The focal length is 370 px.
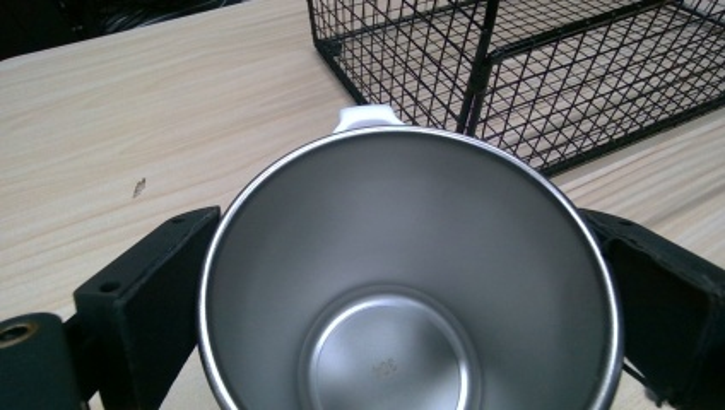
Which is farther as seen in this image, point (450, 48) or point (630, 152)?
point (450, 48)

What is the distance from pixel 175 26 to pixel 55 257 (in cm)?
25.4

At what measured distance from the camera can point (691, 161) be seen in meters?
0.229

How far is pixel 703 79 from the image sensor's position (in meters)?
0.271

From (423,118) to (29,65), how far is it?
1.124 feet

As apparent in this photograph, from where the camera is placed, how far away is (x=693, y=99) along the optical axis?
0.257 metres

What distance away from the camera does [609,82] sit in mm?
279

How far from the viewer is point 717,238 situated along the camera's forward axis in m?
0.195

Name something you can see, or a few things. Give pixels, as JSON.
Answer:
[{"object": "steel cup", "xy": [411, 282]}]

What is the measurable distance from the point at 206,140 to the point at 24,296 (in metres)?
0.130

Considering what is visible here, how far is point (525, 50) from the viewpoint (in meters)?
0.133

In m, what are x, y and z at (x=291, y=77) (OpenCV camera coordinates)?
(-0.057, -0.102, 0.297)

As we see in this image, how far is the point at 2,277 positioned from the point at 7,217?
1.75 inches

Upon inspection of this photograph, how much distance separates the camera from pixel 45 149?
255 millimetres

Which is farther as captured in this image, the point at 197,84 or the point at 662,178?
the point at 197,84

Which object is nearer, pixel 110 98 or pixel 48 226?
pixel 48 226

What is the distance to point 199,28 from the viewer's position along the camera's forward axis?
1.154 ft

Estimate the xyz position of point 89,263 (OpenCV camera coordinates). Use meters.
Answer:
(-0.147, 0.032, 0.198)
